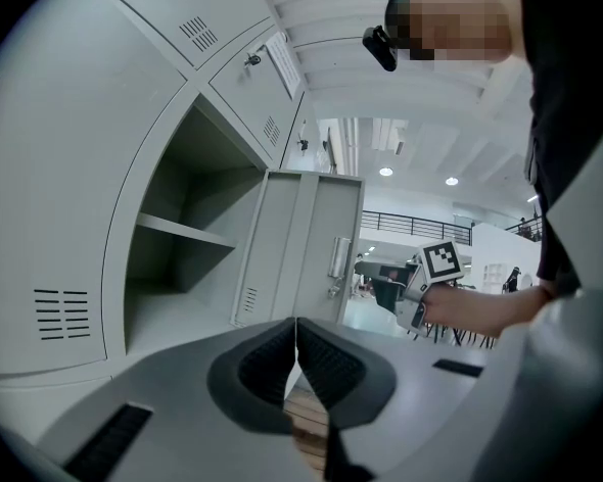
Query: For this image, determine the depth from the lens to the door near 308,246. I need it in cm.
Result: 35.6 centimeters
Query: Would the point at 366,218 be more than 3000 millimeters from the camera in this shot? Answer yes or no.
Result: yes
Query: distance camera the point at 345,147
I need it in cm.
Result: 444.5 centimeters
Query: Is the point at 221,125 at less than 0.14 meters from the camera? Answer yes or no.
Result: no
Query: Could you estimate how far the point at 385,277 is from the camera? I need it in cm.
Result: 26.0 centimeters
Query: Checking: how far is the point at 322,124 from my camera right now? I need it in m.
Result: 2.246 meters
